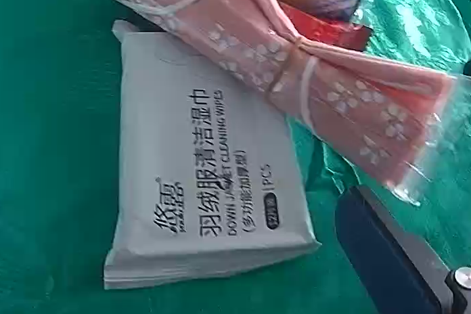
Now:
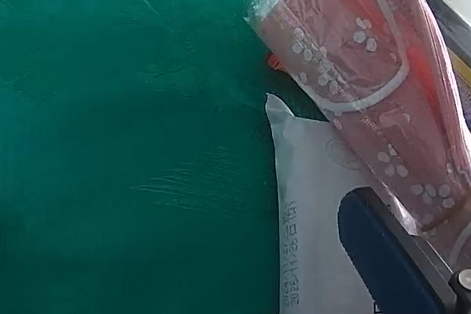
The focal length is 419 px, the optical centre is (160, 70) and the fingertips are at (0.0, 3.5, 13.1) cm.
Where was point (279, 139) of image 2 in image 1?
[122, 51]
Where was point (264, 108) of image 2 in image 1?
[113, 31]
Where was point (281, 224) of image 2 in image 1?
[121, 113]
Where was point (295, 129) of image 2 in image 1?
[128, 42]
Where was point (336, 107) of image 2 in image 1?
[168, 10]
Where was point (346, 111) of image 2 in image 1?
[176, 10]
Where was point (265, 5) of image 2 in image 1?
out of view
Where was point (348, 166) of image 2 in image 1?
[180, 62]
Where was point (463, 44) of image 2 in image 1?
out of view
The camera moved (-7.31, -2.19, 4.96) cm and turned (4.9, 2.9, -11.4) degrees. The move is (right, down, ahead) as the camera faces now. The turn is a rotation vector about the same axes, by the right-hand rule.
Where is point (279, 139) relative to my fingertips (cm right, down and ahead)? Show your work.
Same point in image 1: (122, 51)
Lens distortion: small
Without the rotation = (122, 51) rotated by (-4.9, -2.9, 11.4) degrees = (102, 77)
Disparity in x = 102 − 279 = -177 px
Pixels from centre = 102 − 160 = -58 px
Depth = (focal length × move right − pixels from centre × move ahead) ÷ disparity = (419 × (-7.31) − (-58) × 4.96) ÷ (-177) = (-3062.89 − (-287.68)) ÷ (-177) = -2775.21 ÷ (-177) = 15.7 cm
Right of the camera ≈ 4.6 cm
Down from the camera ≈ 2.6 cm
Offset = (right, down, depth) − fingertips = (4.6, 2.6, 15.7) − (0.0, 3.5, 13.1) = (4.6, -0.9, 2.6) cm
Between the fingers? no
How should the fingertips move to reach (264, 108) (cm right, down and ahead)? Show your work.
Same point in image 1: (113, 31)
Lens distortion: small
Without the rotation = (113, 31) rotated by (-4.9, -2.9, 11.4) degrees = (97, 56)
Disparity in x = 97 − 264 = -167 px
Pixels from centre = 97 − 160 = -63 px
Depth = (focal length × move right − pixels from centre × move ahead) ÷ disparity = (419 × (-7.31) − (-63) × 4.96) ÷ (-167) = (-3062.89 − (-312.48)) ÷ (-167) = -2750.41 ÷ (-167) = 16.5 cm
Right of the camera = (x − centre x) × depth ÷ focal length = (264 − 160) × 16.5 ÷ 419 = 4.1 cm
Down from the camera = (y − centre y) × depth ÷ focal length = (108 − 70) × 16.5 ÷ 419 = 1.5 cm
Offset = (right, down, depth) − fingertips = (4.1, 1.5, 16.5) − (0.0, 3.5, 13.1) = (4.1, -2.0, 3.4) cm
Between the fingers? no
